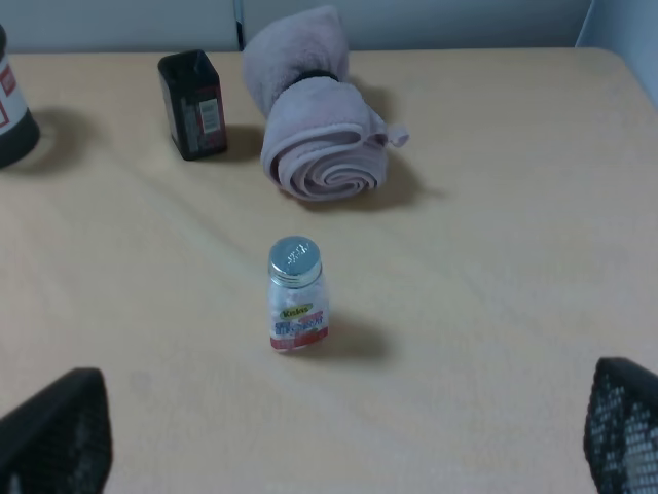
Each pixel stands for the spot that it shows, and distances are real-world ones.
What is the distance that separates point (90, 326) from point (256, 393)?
5.03 inches

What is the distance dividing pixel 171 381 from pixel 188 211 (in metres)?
0.153

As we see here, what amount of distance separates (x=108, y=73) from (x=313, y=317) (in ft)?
1.254

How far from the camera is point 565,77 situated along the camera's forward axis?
24.81 inches

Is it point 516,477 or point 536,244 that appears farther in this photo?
point 536,244

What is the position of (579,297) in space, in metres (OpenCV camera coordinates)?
(0.183, 0.034, 0.453)

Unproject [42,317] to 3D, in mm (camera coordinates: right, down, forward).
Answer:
(-198, 46, 435)

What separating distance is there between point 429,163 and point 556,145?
0.119 m

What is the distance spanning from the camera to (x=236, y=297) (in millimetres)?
448

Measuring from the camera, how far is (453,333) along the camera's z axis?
431 millimetres

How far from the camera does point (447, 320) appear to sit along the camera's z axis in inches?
17.26

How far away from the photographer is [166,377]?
40.6cm

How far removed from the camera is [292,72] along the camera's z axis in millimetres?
515

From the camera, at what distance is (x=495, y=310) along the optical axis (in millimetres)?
445

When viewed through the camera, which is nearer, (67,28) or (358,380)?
(358,380)

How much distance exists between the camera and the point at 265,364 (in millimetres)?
413

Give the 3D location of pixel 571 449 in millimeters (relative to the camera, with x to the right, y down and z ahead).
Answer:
(148, 120, 379)

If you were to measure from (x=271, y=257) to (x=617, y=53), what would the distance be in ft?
1.639

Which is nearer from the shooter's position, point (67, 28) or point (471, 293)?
point (471, 293)

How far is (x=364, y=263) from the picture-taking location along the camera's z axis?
471mm

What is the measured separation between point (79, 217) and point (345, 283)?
0.221 m
